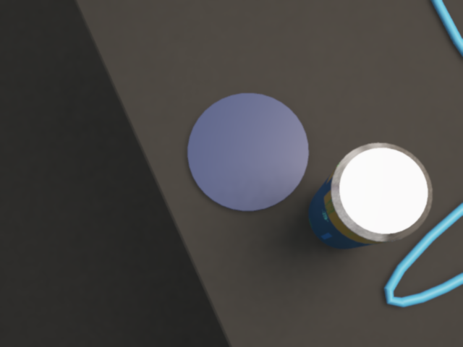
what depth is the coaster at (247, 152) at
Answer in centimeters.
about 40.0 cm
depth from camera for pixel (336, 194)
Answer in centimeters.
about 26.1 cm
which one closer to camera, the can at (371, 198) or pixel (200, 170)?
the can at (371, 198)
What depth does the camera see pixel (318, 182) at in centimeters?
about 39.6 cm
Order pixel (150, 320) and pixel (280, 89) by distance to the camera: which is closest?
pixel (280, 89)
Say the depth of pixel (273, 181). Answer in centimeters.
about 39.4 cm
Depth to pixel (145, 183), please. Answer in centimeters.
about 105.9 cm
